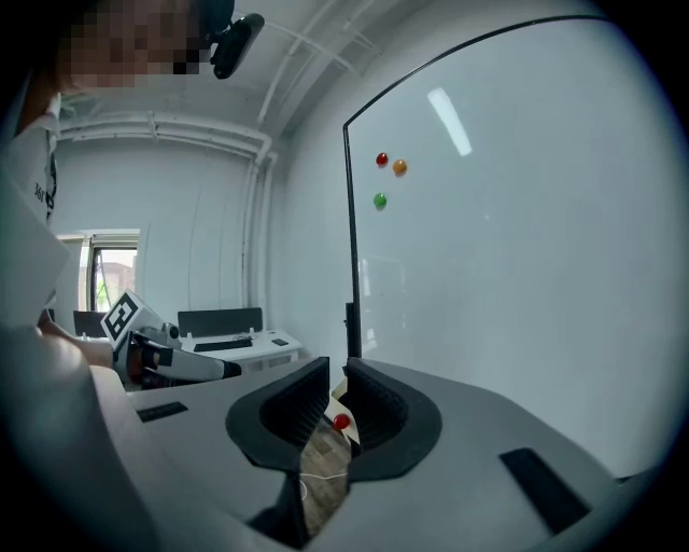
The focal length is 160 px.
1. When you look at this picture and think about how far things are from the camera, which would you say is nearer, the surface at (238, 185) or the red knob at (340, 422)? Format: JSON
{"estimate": "red knob at (340, 422)"}
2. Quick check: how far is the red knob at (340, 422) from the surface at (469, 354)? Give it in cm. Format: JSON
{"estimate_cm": 25.8}
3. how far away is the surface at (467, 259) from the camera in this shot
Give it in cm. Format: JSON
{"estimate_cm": 20.3}
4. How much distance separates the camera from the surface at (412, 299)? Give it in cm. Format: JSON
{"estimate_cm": 27.5}
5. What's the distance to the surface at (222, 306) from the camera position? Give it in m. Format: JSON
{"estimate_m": 1.361}
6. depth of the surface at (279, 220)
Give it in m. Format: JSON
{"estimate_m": 1.760}
